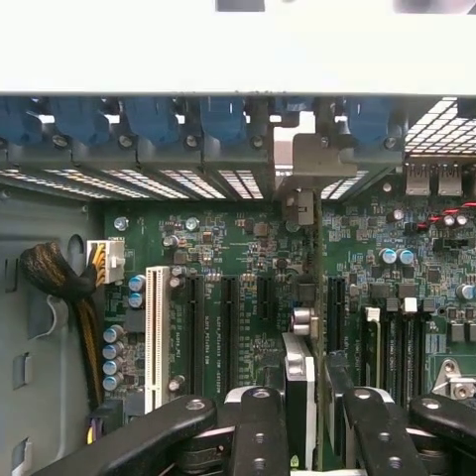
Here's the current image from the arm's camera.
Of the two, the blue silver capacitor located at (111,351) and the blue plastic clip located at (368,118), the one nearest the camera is the blue plastic clip.
